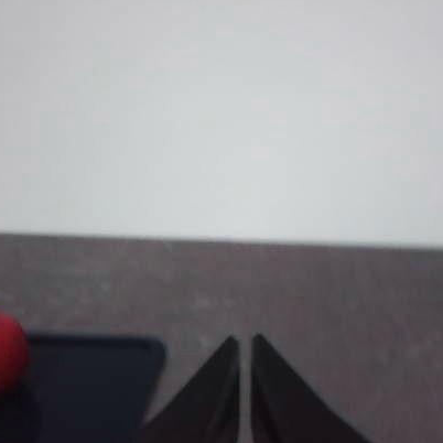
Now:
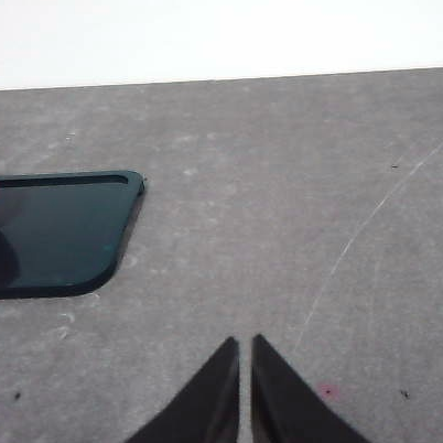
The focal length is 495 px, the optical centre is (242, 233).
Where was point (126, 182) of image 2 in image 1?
[148, 350]
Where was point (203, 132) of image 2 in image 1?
[220, 298]
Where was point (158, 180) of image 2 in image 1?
[176, 347]
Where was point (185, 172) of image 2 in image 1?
[202, 340]
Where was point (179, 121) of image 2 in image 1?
[199, 284]
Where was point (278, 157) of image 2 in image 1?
[286, 333]
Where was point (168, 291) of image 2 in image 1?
out of view
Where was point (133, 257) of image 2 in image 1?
hidden
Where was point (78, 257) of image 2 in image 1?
[100, 432]
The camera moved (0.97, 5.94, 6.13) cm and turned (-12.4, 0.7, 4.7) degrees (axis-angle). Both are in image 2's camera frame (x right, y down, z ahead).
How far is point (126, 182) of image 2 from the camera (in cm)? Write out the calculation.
Same point in image 1: (148, 350)
Lens distortion: small
Without the rotation = (148, 350) rotated by (12.4, -0.7, -4.7) degrees = (150, 248)
Parallax in y = 248 - 182 = 66 px
Pixels from centre = 248 - 233 = 15 px
Depth = (focal length × move down - pixels from centre × move ahead) / parallax = (495 × 5.94 - 15 × 6.13) / 66 = (2940.3 - 91.95) / 66 = 2848.35 / 66 = 43.2 cm
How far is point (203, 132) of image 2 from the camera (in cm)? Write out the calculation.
Same point in image 1: (220, 298)
Lens distortion: small
Without the rotation = (220, 298) rotated by (12.4, -0.7, -4.7) degrees = (215, 192)
Parallax in y = 192 - 132 = 60 px
Pixels from centre = 192 - 233 = -41 px
Depth = (focal length × move down - pixels from centre × move ahead) / parallax = (495 × 5.94 - (-41) × 6.13) / 60 = (2940.3 - (-251.33)) / 60 = 3191.63 / 60 = 53.2 cm
